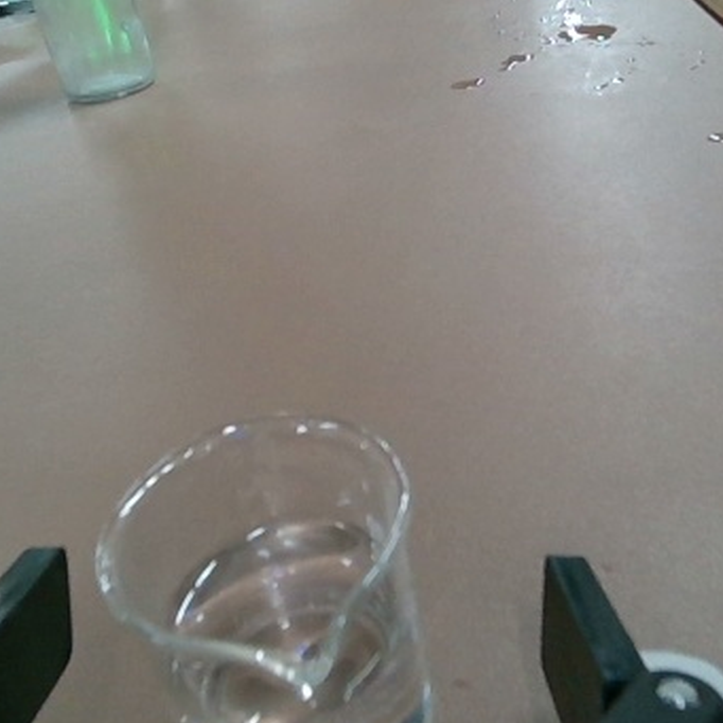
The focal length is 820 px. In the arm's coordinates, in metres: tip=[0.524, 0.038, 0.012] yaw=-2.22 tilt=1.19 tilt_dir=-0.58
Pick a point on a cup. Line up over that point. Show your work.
Cup: pixel (251, 556)
Going straight down, the gripper lands at: (327, 619)
Offset right in the picture ≈ -0.019 m
Offset up in the picture ≈ 0.022 m
Picture right, in the arm's axes = (cos(yaw), sin(yaw)) = (cos(-2.22), sin(-2.22)) = (-0.605, -0.797)
Picture up, in the arm's axes = (-sin(yaw), cos(yaw)) = (0.797, -0.605)
Move = offset right · picture right + offset up · picture up = -0.019 · (-0.605, -0.797) + 0.022 · (0.797, -0.605) = (0.029, 0.002) m
Target = tip + move = (0.524, 0.038) + (0.029, 0.002) = (0.553, 0.040) m
Length of the move = √(0.029² + 0.002²) = 0.029 m
Lined up to begin with (within 0.02 m)? 0.029 ≥ 0.02, so no
